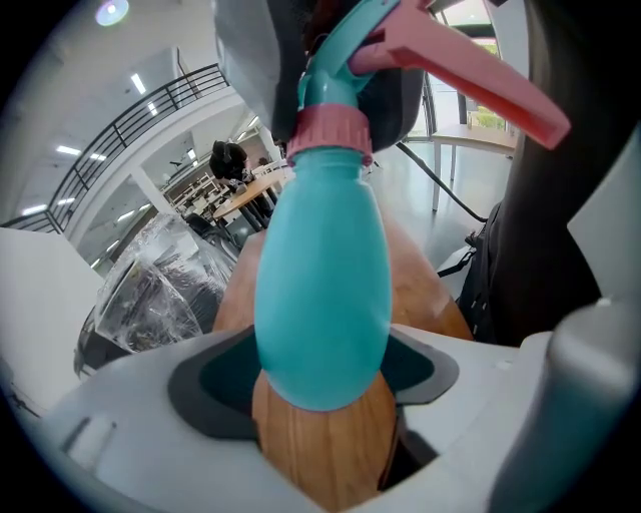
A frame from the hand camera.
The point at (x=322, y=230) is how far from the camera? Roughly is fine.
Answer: 2in
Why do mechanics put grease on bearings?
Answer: Grease reduces friction and wear between the moving parts.
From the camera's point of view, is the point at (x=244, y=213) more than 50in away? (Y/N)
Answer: Y
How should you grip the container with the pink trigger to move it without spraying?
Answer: Gently around the body, avoiding the trigger
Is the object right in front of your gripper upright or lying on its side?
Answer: Upright
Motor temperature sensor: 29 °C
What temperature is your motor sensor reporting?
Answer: My motor sensor is reporting 29 °C.
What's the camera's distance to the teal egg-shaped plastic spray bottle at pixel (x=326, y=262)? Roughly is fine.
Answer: 2in
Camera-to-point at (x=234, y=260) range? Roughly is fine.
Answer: 51in
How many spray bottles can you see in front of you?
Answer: One
